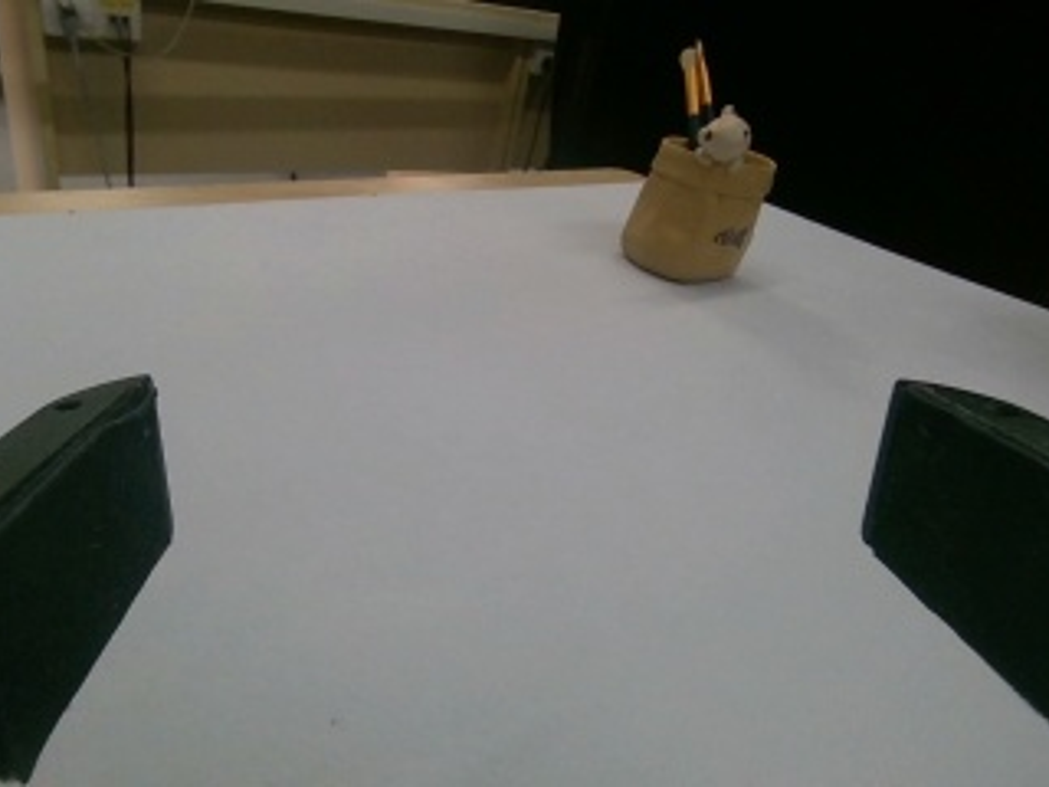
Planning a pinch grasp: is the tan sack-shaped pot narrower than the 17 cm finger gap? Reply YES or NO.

YES.

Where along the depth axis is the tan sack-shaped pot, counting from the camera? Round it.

44 cm.

